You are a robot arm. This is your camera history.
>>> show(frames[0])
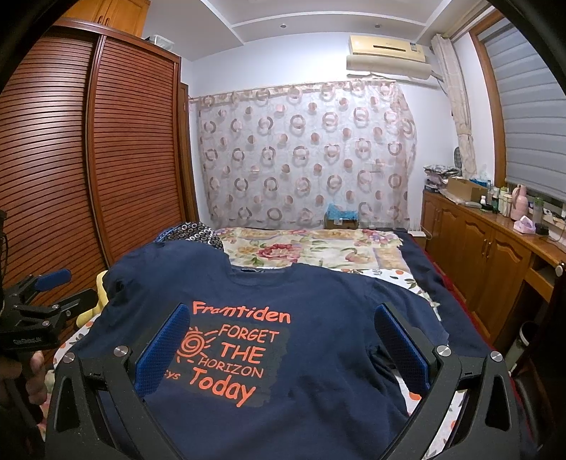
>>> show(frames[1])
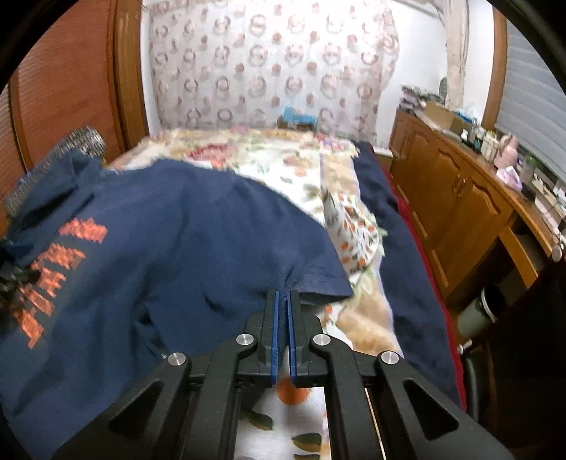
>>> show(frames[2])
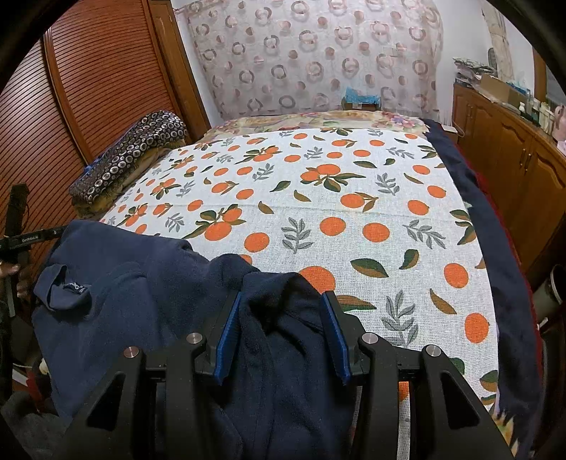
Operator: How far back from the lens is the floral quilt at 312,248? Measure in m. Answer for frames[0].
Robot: 1.26 m
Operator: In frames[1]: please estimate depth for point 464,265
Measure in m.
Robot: 0.83 m
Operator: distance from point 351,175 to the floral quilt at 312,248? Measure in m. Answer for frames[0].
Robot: 1.07 m
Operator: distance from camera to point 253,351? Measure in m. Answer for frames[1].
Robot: 0.07 m
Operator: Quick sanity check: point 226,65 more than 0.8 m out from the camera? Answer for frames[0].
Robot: yes
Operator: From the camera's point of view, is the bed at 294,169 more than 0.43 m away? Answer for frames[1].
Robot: yes
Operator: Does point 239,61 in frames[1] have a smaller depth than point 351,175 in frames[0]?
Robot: yes
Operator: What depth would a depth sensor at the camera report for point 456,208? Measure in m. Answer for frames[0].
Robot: 1.31 m
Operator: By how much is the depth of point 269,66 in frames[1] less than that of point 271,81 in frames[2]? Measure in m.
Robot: 0.24 m
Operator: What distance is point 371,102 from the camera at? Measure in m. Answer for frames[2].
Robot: 1.60 m
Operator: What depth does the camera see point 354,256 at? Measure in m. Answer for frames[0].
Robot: 1.14 m
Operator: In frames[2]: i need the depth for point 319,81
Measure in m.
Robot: 1.63 m
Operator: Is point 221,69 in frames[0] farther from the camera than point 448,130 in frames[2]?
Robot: yes
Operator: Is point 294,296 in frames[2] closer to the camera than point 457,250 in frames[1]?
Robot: yes
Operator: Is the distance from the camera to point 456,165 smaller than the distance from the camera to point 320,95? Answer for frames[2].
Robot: yes
